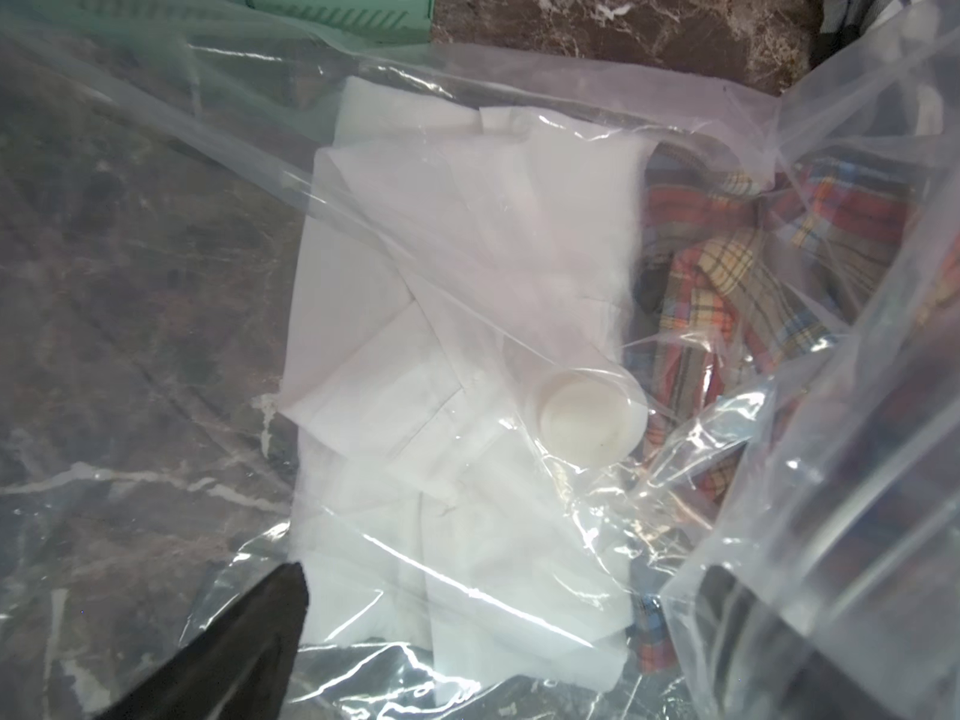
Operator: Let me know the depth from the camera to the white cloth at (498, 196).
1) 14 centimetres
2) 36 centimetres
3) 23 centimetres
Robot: 3
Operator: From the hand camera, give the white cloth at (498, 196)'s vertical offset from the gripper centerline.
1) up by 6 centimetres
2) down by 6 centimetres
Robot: 1
